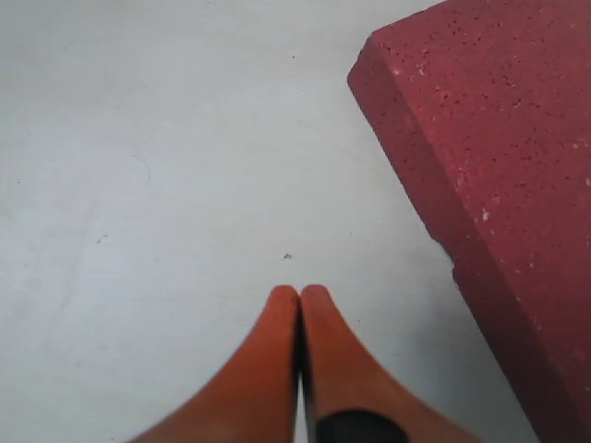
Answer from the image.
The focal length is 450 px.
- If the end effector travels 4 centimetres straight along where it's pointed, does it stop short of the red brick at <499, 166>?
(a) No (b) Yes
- b
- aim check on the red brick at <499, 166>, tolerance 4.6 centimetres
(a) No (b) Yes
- a
